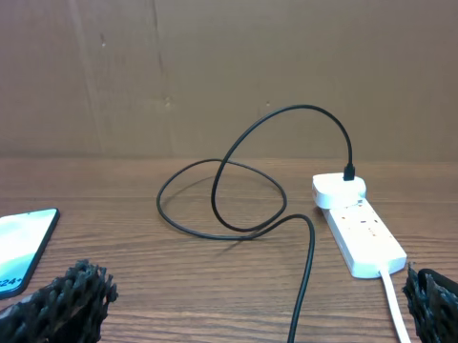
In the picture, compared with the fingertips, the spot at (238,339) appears lower.
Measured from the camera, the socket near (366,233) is 372 mm away.
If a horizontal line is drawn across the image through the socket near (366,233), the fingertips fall below it.
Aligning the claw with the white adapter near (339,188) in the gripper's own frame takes 99 mm right and 123 mm down.
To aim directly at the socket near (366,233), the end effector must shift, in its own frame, down.
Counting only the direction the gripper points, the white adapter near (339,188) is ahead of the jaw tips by 296 mm.
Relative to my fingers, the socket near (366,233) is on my right.
